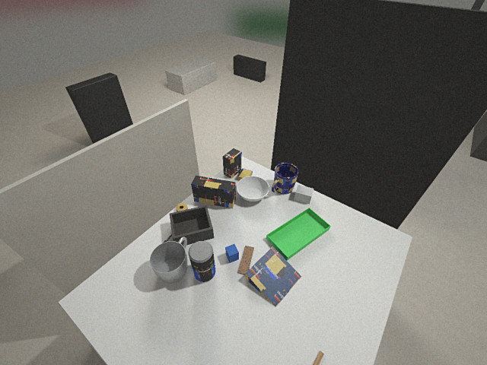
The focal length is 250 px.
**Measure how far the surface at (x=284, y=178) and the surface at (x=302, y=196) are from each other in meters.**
0.10

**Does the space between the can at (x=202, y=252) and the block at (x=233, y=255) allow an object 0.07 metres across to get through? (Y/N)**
N

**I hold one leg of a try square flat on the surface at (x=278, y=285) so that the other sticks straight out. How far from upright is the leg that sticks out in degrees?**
17

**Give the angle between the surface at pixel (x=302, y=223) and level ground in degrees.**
0

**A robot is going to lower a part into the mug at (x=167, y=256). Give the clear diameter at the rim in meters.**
0.10

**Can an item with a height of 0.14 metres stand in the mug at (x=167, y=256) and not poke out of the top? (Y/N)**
N

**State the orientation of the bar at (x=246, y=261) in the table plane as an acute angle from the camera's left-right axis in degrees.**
76

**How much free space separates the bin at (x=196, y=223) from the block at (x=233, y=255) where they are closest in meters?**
0.07

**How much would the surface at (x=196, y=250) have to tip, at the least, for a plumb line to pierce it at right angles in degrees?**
0

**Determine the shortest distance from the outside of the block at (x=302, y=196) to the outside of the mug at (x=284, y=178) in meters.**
0.01

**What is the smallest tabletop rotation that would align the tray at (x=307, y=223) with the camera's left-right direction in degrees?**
36

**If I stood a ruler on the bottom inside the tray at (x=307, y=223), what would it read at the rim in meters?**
0.02

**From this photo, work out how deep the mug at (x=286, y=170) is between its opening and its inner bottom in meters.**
0.09

